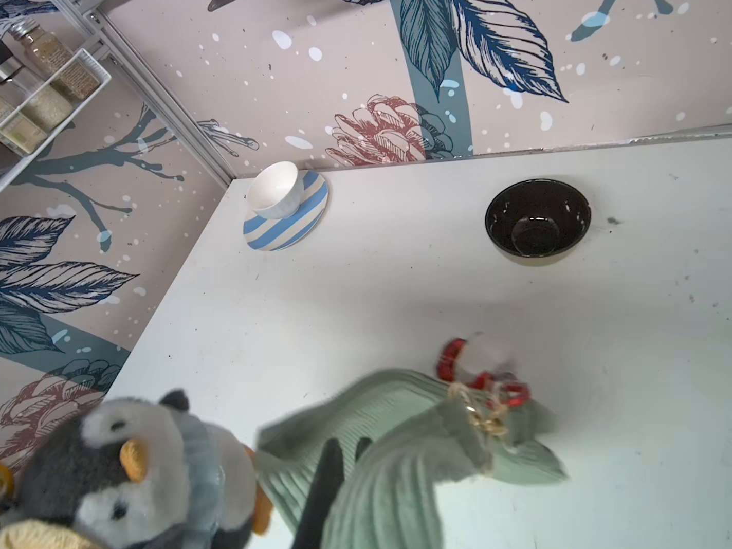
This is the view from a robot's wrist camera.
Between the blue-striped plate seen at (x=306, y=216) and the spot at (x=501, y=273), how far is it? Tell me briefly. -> roughly 37 centimetres
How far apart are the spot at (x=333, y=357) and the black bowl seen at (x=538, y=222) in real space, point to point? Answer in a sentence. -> It's about 32 centimetres.
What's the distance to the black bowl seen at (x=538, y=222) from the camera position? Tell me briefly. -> Maybe 46 centimetres.
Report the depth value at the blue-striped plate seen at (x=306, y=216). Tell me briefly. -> Depth: 67 centimetres.
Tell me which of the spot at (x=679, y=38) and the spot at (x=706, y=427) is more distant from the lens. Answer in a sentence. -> The more distant is the spot at (x=679, y=38).
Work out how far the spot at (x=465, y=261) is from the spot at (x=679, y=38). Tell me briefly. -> Approximately 36 centimetres.
